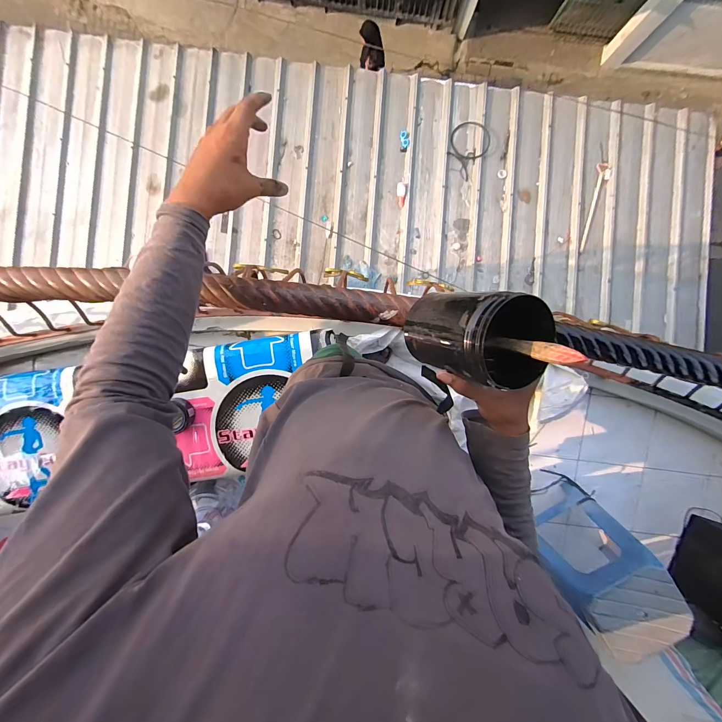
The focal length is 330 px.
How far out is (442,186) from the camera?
235.8 centimetres

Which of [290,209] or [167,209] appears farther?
[290,209]

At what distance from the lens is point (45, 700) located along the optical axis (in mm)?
128

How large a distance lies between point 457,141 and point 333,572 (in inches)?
111.87

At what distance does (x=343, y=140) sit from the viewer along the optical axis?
2353 mm

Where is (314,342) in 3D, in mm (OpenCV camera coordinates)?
(-152, -62, 1070)

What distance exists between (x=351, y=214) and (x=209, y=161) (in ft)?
7.21

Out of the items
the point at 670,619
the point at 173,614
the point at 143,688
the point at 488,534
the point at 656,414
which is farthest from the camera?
the point at 656,414

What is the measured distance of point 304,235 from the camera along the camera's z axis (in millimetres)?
2333

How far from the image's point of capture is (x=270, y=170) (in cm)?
233.0

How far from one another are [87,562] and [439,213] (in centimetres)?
255.9

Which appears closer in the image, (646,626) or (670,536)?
(646,626)

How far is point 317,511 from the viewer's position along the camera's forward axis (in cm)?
21.4

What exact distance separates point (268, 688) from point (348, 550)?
72mm

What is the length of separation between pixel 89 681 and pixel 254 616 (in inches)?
2.55

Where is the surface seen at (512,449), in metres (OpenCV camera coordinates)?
(0.177, 0.103, 0.382)

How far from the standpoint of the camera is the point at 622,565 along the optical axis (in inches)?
43.65

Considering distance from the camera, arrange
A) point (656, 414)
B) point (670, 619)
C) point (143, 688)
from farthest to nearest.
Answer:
1. point (656, 414)
2. point (670, 619)
3. point (143, 688)

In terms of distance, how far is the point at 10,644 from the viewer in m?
0.14

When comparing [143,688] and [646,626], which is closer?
[143,688]

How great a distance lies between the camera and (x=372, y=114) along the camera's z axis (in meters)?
2.36

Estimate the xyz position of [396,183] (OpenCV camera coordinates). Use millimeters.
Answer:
(252, -1262, 2323)

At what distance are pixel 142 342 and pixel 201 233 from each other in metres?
0.13
